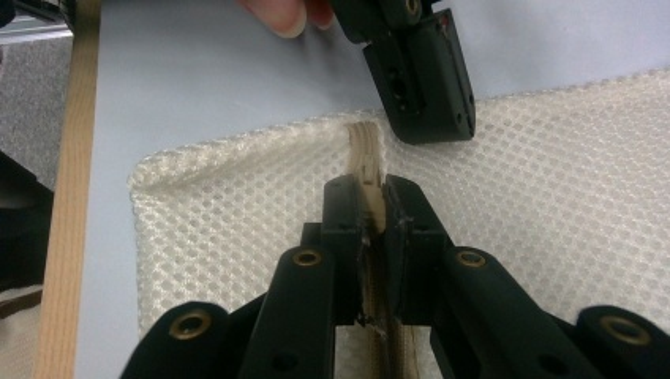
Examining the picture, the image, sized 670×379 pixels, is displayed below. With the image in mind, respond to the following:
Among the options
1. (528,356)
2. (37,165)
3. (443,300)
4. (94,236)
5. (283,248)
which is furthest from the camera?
(37,165)

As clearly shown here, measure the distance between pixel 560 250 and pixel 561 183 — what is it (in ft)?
0.078

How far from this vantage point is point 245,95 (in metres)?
0.141

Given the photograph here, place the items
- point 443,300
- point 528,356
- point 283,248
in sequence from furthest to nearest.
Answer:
point 283,248 > point 443,300 > point 528,356

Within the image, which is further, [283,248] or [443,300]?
[283,248]

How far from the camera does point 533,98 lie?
13.0 cm

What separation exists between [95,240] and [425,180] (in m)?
0.118

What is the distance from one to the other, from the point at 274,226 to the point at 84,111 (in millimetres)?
118

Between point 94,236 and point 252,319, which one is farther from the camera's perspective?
point 94,236

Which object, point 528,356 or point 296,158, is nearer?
point 528,356

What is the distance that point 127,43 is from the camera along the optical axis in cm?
15.2

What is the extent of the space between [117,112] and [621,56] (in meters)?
0.212

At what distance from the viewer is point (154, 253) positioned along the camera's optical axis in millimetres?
113

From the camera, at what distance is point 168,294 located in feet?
0.329

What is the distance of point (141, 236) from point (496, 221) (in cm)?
12.1

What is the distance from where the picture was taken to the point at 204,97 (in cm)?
14.2

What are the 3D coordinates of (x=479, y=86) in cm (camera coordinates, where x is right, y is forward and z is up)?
(6.0, 14.0, 4.2)

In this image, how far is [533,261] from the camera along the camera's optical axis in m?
0.111

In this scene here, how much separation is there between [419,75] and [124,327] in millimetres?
121

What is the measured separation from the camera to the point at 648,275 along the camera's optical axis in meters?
0.107

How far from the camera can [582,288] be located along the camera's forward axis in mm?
104

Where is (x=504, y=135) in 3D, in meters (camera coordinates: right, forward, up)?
(0.063, 0.126, 0.020)

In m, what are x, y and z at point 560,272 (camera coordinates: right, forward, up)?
(0.072, 0.109, -0.027)
